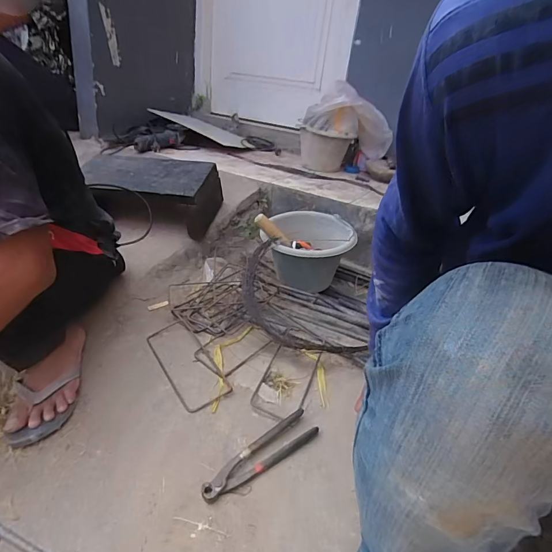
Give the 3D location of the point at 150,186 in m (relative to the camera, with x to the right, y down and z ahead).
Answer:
(-0.344, -0.245, 1.033)

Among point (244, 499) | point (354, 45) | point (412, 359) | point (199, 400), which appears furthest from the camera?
point (354, 45)

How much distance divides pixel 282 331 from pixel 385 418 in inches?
26.99

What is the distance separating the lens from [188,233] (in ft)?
3.576

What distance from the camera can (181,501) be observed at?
57.9cm

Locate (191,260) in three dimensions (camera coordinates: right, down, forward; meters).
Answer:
(-0.239, -0.043, 1.073)

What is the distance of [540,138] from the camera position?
0.591 feet

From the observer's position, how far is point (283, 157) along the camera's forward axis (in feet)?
5.384

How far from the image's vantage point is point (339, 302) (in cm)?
103.0

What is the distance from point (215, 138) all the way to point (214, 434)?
4.167 feet

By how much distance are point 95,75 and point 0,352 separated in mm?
1256

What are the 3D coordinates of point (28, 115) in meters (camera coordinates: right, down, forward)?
(-0.394, -0.256, 0.602)

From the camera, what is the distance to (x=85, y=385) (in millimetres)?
741

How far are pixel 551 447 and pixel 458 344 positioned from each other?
0.054 meters

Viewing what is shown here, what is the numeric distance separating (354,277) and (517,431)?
0.990 m

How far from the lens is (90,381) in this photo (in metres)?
0.751

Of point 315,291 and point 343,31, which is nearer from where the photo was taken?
point 315,291

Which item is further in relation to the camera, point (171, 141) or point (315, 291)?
point (171, 141)

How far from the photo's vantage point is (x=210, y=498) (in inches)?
22.58

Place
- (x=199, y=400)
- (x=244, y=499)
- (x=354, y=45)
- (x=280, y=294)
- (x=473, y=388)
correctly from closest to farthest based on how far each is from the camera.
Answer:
(x=473, y=388), (x=244, y=499), (x=199, y=400), (x=280, y=294), (x=354, y=45)

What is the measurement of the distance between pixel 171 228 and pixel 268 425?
0.662m

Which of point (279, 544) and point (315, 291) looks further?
point (315, 291)

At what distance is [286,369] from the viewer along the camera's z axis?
31.23 inches
